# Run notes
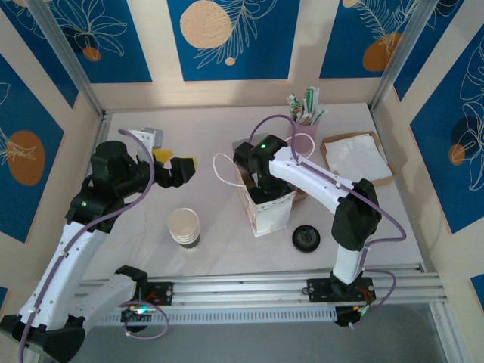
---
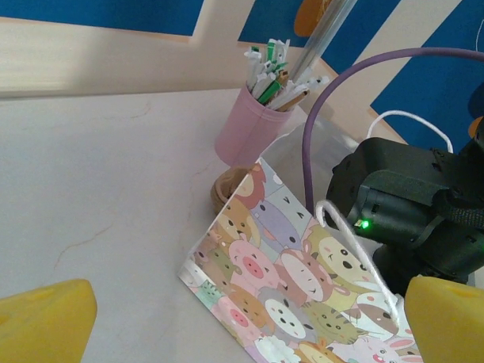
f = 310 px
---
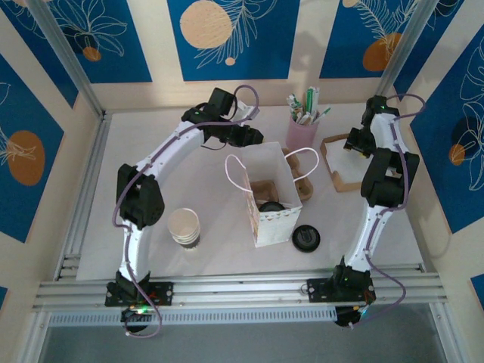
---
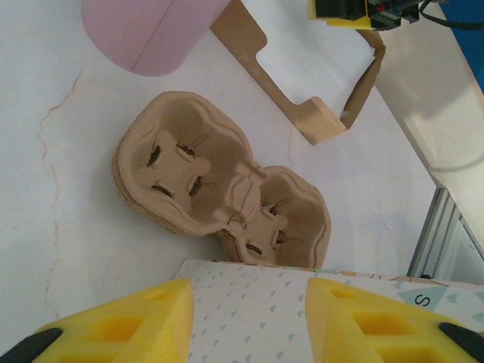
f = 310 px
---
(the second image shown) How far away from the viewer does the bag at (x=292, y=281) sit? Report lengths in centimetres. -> about 28.6 cm
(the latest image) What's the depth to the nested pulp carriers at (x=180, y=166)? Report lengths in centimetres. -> about 28.2 cm
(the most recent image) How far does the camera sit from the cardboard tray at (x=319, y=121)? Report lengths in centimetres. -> about 38.3 cm
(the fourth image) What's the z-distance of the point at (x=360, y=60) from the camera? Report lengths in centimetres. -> about 47.0 cm
